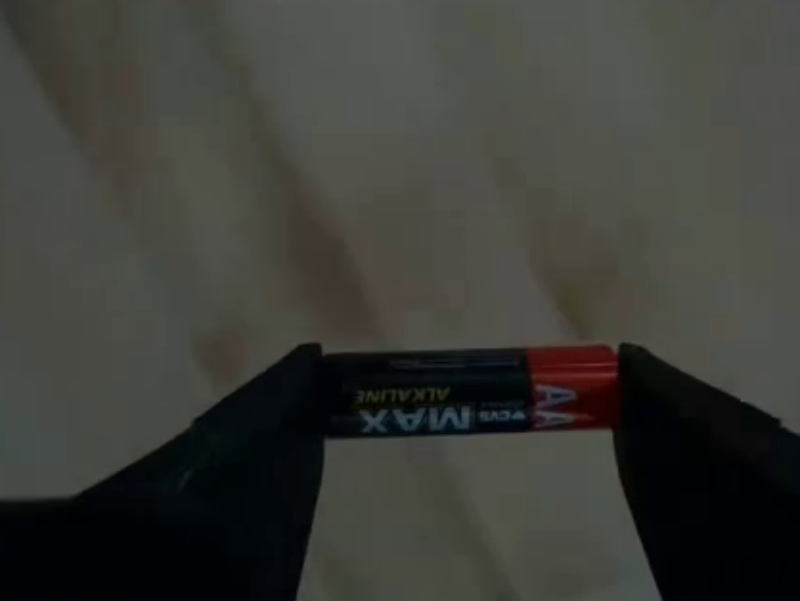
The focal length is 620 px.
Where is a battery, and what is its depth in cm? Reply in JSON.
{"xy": [511, 389], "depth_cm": 9.5}
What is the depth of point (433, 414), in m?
0.095
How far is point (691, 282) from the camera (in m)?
0.159
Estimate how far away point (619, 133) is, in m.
0.155
